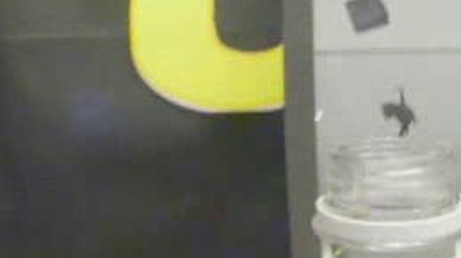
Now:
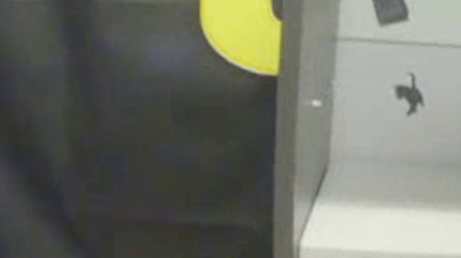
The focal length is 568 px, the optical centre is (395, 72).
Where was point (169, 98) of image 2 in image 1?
[103, 149]
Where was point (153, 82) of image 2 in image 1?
[83, 132]
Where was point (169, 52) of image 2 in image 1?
[98, 94]
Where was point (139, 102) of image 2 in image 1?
[69, 154]
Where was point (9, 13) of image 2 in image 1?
out of view
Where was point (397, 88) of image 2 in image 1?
[384, 105]
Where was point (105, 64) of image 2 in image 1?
[25, 112]
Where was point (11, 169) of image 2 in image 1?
out of view
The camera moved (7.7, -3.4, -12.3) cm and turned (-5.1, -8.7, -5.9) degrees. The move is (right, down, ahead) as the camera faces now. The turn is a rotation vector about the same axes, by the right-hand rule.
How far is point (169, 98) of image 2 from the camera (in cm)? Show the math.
Match in image 1: (103, 149)
Lens distortion: too large to triangulate
Depth ≈ 87.2 cm
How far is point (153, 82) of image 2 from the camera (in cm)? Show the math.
Match in image 1: (83, 132)
Lens distortion: too large to triangulate
Depth ≈ 86.8 cm
